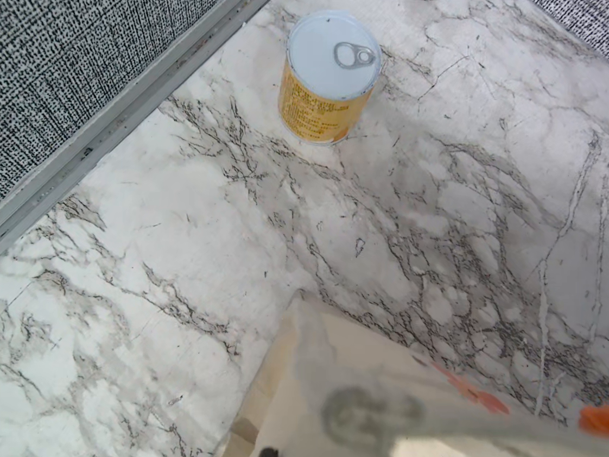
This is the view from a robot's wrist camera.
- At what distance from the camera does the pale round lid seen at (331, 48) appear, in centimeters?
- Estimated at 27.8 cm.
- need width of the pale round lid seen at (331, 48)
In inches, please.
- Maybe 2.9 in.
